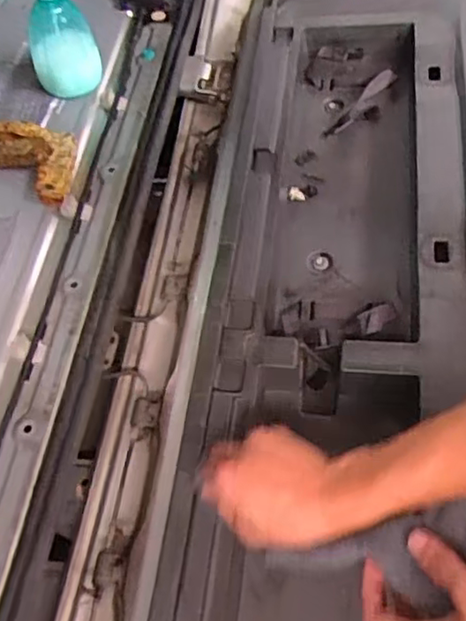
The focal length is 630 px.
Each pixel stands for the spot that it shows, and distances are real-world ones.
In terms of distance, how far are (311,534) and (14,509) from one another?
27.1 cm

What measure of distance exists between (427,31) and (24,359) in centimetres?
66.2

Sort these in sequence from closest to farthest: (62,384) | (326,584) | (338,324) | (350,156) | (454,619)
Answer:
(454,619), (326,584), (62,384), (338,324), (350,156)

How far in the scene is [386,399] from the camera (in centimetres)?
60.7

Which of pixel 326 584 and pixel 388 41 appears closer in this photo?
pixel 326 584

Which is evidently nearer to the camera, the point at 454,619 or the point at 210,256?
the point at 454,619

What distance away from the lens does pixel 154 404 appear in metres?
0.624

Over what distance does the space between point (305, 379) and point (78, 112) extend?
454 millimetres

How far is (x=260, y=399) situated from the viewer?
2.022ft

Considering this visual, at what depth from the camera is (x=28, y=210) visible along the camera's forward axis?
2.356 ft

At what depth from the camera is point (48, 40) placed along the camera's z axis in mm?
765

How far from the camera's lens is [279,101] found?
811 mm

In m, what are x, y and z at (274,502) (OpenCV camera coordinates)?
(0.031, 0.141, 0.460)

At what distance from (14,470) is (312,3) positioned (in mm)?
712

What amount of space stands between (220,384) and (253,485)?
15.6 centimetres

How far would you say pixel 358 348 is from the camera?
59.9cm

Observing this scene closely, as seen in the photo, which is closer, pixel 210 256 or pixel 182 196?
pixel 210 256

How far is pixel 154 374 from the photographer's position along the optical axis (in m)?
0.685

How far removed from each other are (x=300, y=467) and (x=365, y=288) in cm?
27.5

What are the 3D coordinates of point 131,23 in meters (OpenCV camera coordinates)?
(-0.142, -0.405, 0.877)

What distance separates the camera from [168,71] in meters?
0.853

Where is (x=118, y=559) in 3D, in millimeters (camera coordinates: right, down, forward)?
(-100, 219, 554)

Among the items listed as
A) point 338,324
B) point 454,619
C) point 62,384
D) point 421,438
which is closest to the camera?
point 454,619
